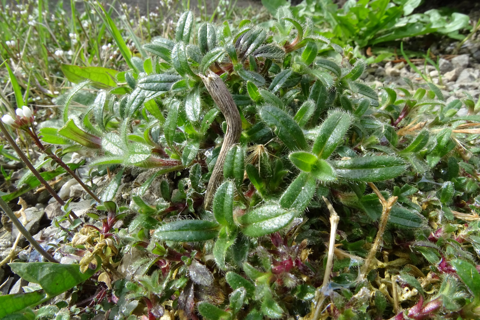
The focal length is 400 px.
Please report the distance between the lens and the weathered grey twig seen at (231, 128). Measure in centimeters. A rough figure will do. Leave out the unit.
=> 11
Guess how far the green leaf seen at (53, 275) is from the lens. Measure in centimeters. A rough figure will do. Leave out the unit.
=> 11
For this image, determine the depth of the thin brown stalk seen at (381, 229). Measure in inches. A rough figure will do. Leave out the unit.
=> 4
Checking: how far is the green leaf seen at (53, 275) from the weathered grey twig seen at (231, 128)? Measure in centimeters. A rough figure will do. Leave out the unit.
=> 6
